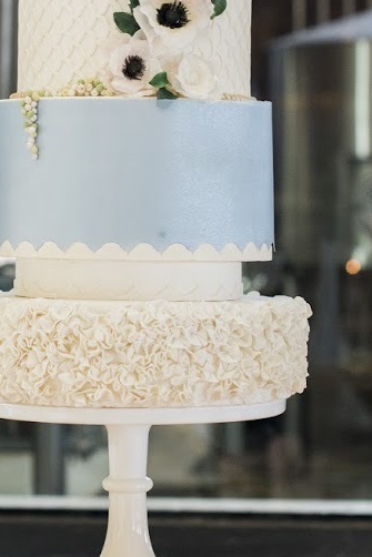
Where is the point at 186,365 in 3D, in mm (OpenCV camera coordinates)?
(0, 86, 1672)

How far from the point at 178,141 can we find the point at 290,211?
123 centimetres

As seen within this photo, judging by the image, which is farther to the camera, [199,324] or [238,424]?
[238,424]

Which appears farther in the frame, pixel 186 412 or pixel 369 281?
pixel 369 281

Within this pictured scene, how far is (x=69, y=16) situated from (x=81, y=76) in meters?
0.07

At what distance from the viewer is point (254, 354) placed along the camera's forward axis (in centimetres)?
172

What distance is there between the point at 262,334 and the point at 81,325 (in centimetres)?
19

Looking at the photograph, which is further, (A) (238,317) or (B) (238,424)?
(B) (238,424)

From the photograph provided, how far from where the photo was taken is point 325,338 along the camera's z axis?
2.94 m

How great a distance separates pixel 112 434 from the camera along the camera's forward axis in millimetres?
1781

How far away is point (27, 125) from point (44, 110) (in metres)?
0.03

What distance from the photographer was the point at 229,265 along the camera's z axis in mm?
1802

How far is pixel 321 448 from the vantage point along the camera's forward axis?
2.95 metres

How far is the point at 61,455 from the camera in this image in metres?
2.97

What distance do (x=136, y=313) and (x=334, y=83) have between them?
1.35 metres

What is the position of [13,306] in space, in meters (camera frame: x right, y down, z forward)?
(-0.17, 0.03, 1.70)

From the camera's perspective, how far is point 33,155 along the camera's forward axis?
68.7 inches

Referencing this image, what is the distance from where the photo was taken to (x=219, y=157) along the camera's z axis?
5.68ft

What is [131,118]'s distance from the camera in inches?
67.2

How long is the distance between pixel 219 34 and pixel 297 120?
117cm

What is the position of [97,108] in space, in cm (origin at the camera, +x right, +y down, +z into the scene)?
(-9, -18, 171)
